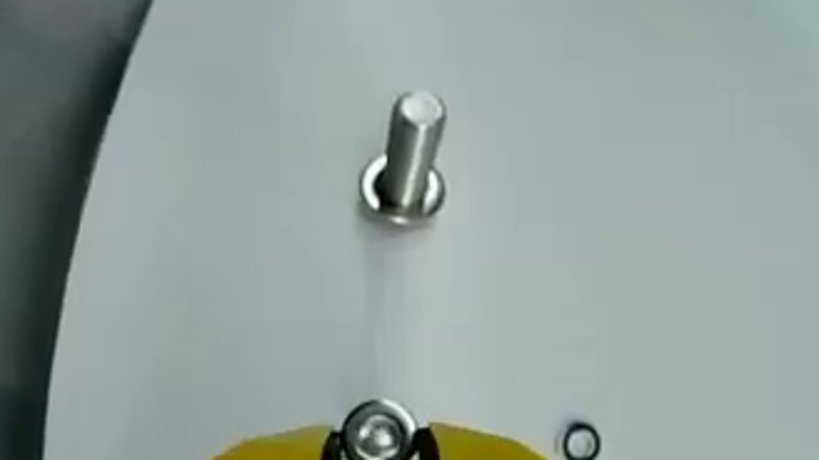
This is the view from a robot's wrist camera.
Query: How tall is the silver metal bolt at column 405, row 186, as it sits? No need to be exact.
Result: about 69 mm
